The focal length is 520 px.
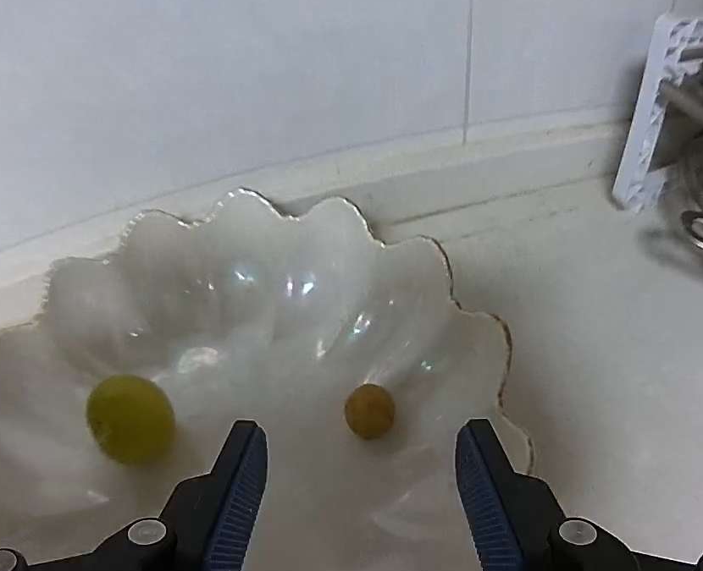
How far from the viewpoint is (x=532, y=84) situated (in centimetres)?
34.6

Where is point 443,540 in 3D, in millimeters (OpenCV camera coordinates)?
(39, 108, 200)

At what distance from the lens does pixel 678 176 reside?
1.202 ft

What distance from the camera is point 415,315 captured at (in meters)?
0.272

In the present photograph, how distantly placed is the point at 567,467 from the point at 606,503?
0.100ft

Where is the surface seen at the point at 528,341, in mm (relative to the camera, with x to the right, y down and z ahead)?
(110, 34, 309)

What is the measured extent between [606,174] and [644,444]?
0.824ft

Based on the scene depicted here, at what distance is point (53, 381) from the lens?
27.2 centimetres

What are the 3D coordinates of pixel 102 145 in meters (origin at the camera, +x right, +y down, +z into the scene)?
(-0.157, -0.088, 0.293)

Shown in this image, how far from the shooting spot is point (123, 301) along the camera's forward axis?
303 mm

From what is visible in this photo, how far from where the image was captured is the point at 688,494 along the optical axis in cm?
22.8

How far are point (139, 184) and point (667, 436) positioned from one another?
0.365 m

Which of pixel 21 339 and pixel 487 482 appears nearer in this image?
pixel 487 482

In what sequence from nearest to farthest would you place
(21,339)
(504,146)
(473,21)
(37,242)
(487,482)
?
1. (487,482)
2. (21,339)
3. (473,21)
4. (37,242)
5. (504,146)

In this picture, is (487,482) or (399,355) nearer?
(487,482)

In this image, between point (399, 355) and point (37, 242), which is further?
point (37, 242)

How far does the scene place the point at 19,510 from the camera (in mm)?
215

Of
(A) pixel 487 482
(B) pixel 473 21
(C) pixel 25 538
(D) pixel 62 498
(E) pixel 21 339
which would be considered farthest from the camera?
(B) pixel 473 21

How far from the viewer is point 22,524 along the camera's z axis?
0.689 feet

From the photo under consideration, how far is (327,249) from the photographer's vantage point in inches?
11.88

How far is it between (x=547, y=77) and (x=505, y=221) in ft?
0.377

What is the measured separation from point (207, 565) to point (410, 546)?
171 millimetres

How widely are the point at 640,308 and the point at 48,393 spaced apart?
38.2 centimetres
